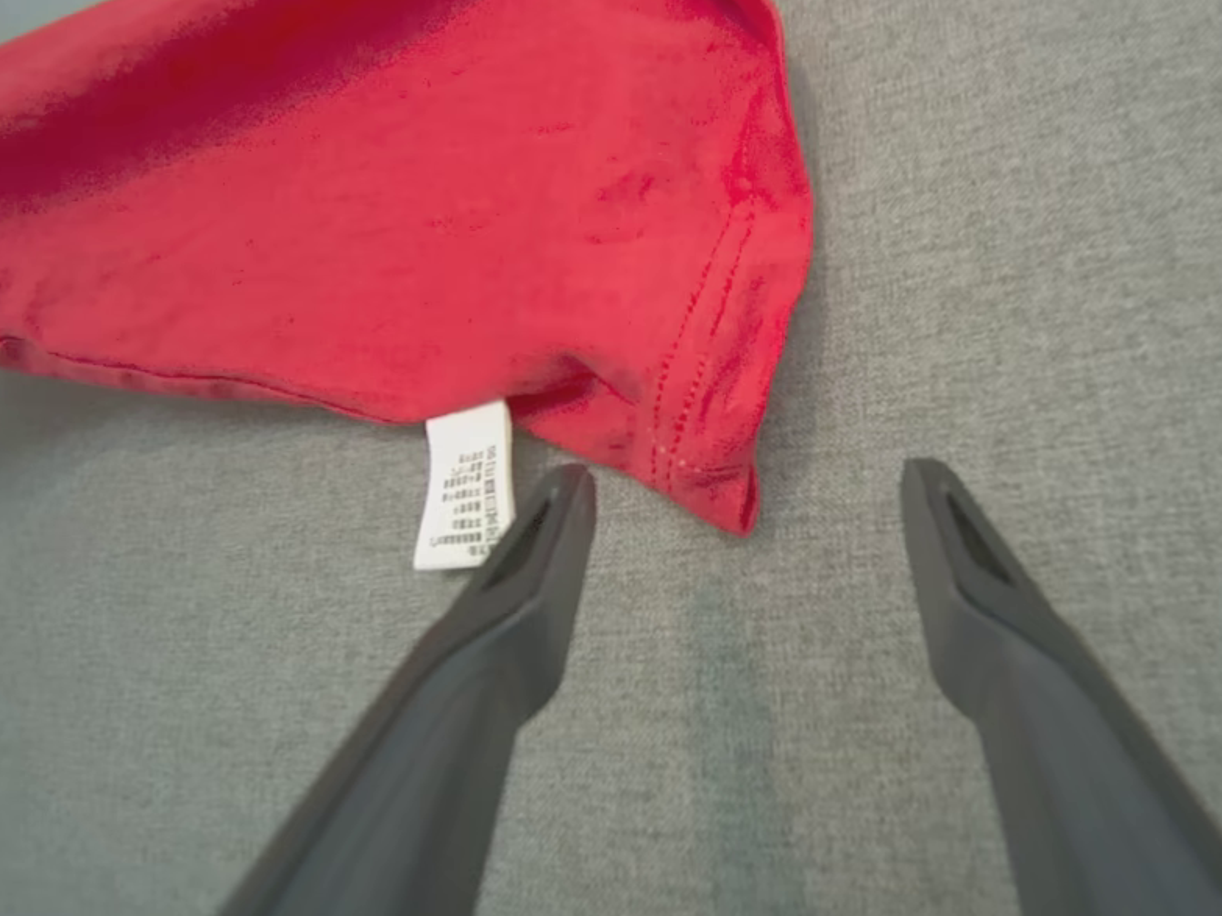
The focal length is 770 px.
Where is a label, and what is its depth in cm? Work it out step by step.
Pixel: (465, 482)
Opposite edges: (461, 568), (476, 408)
Size in the image = sqrt((476 - 461)^2 + (568 - 408)^2) = 161 px
Real size ≈ 3.4 cm
Depth = focal length * real size / size in the image = 770 * 3.4 / 161 = 16.3 cm
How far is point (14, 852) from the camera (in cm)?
19.1
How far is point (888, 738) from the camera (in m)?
0.114
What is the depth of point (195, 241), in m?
0.208
